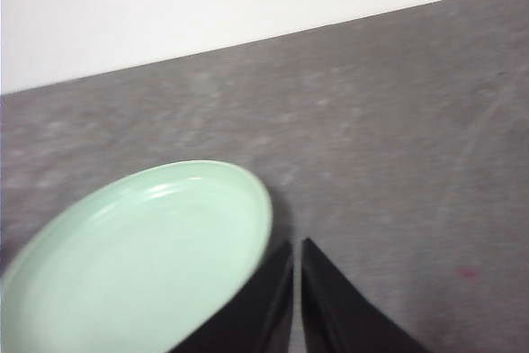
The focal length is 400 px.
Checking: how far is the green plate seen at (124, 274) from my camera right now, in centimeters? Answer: 30.2
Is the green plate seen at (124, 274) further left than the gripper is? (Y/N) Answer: Y
